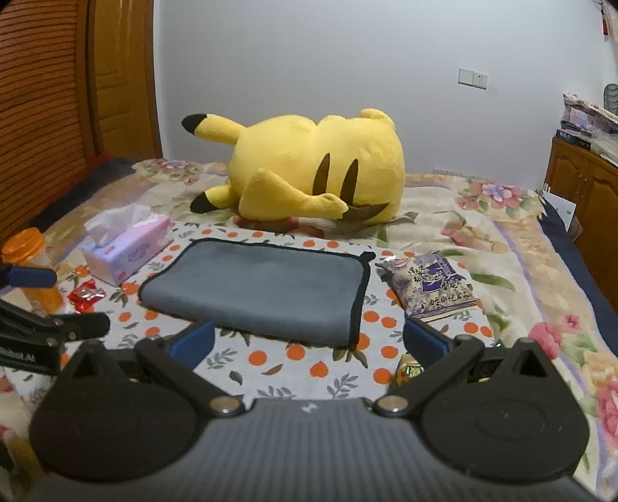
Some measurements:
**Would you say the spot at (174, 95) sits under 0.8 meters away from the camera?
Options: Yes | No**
No

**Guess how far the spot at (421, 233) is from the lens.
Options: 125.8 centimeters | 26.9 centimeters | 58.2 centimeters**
58.2 centimeters

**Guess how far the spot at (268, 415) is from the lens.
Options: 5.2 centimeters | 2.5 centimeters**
5.2 centimeters

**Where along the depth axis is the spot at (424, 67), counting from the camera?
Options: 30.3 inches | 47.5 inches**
47.5 inches

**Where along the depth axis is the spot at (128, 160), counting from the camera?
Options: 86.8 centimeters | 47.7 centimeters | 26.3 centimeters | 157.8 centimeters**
86.8 centimeters

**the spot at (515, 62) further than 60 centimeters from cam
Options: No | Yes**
Yes

